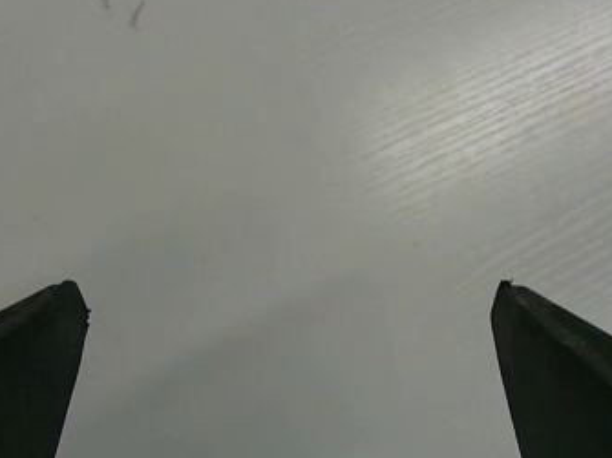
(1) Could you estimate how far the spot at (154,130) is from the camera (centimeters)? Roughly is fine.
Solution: 32
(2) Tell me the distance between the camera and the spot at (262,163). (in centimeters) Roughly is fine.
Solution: 32
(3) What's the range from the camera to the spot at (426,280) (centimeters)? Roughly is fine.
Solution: 32
